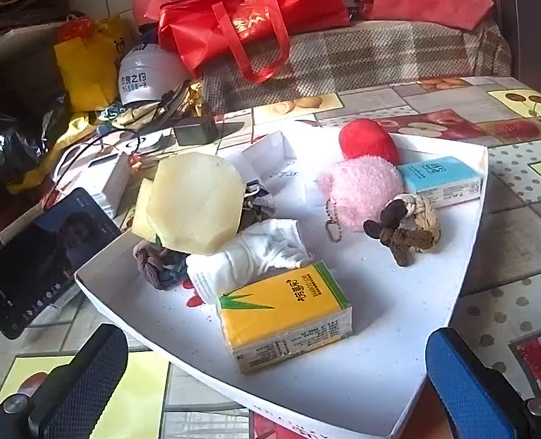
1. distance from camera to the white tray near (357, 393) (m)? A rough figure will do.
About 0.17 m
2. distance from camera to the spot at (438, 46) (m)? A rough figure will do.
About 0.66 m
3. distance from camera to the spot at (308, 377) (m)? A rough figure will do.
About 0.19 m
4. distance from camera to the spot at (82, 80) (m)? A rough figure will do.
About 0.81 m
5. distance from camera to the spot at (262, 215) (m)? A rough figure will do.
About 0.30 m
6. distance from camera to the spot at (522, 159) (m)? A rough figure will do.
About 0.35 m
